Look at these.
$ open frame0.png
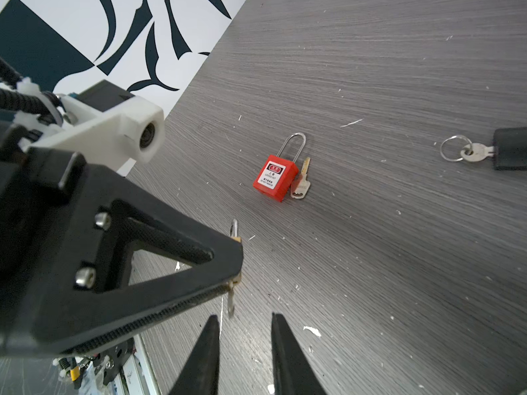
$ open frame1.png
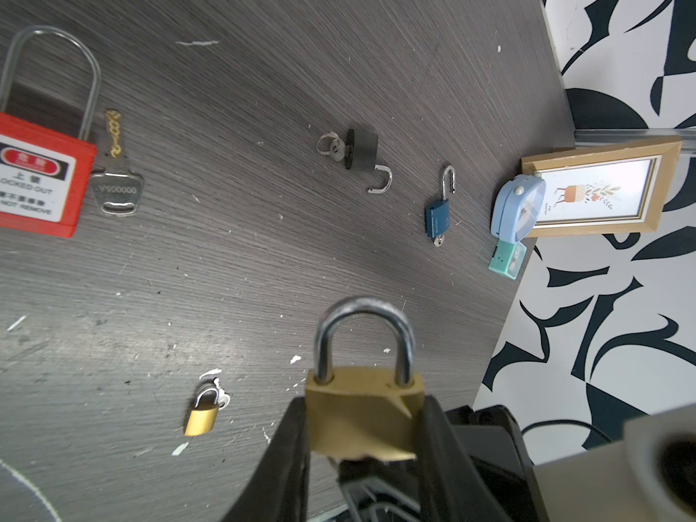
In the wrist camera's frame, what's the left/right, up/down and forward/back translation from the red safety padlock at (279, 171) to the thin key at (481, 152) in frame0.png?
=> Right by 153 mm, up by 6 mm, back by 87 mm.
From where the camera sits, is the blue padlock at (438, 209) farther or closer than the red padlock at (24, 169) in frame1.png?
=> Farther.
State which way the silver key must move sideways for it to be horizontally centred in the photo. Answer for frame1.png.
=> Right.
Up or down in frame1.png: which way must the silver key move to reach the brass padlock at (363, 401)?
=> Down.
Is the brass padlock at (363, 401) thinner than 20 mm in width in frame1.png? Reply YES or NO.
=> NO.
